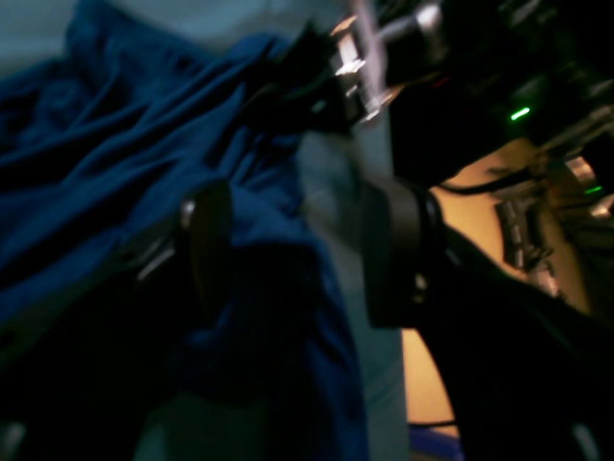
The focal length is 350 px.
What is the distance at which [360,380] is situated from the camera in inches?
11.26

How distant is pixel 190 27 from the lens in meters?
0.323

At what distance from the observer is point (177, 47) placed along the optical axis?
307mm

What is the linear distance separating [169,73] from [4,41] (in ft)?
0.355

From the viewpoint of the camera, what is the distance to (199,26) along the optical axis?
329mm

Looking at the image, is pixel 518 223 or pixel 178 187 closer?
pixel 178 187

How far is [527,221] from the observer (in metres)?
2.109

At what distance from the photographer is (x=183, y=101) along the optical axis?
28.6 cm

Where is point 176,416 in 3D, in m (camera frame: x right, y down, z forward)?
(-0.083, 0.118, 0.217)

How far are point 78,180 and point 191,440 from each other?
0.183 m

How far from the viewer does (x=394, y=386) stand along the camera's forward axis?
1.007 ft

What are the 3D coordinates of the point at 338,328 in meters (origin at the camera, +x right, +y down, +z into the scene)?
(0.026, 0.081, 0.286)

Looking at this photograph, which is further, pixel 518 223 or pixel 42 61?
pixel 518 223

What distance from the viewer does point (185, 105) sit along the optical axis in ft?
0.932

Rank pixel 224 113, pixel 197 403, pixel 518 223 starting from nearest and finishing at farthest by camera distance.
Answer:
pixel 197 403, pixel 224 113, pixel 518 223

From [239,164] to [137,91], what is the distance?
3.74 inches

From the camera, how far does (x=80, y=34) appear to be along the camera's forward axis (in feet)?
0.858

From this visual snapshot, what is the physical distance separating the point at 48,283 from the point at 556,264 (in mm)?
2567

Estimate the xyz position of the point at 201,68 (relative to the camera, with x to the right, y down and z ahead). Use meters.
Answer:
(-0.094, -0.144, 0.311)

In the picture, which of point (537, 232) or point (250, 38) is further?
point (537, 232)

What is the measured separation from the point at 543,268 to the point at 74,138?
7.905 ft

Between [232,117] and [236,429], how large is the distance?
24.4cm

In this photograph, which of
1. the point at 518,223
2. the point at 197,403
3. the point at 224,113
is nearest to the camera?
the point at 197,403
